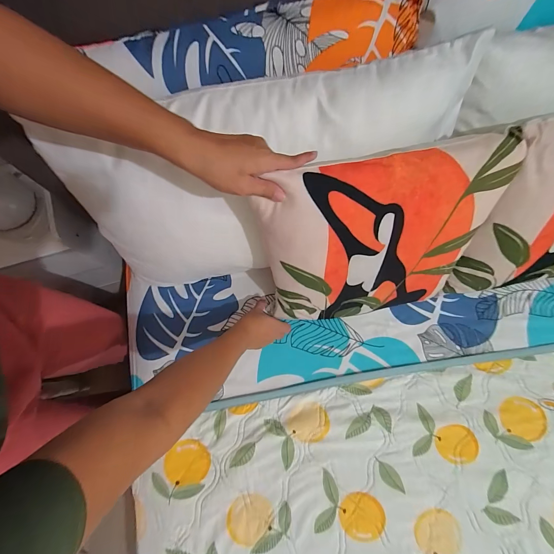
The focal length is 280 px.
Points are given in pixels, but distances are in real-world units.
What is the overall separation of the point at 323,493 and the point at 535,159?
0.667 meters

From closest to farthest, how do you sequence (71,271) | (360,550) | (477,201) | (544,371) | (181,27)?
(477,201)
(181,27)
(360,550)
(544,371)
(71,271)

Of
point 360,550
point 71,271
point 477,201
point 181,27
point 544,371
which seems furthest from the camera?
point 71,271

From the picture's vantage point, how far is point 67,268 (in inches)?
29.68

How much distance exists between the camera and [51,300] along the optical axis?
0.537 m

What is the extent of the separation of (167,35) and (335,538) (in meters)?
0.942

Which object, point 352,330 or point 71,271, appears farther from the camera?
point 71,271

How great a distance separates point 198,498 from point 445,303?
66.4 cm

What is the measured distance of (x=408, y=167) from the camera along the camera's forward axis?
1.188 ft

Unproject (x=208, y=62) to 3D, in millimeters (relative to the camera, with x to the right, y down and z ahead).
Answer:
(-119, -374, 490)

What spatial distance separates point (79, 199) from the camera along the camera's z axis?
466 mm

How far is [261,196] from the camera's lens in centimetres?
35.3

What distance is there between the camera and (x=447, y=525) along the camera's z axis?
0.538 metres

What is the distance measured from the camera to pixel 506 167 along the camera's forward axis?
371mm

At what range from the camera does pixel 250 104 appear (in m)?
0.407

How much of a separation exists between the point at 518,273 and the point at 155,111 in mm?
644

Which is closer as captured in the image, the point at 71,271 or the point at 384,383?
the point at 384,383

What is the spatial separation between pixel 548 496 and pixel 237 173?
814 mm

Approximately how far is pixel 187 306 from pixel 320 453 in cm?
42.6

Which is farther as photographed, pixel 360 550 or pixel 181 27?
pixel 360 550

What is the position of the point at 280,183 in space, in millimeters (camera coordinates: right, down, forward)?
(4, -115, 346)

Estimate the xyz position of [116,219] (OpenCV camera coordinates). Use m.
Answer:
(-0.251, -0.090, 0.442)

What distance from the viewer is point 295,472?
56.4cm
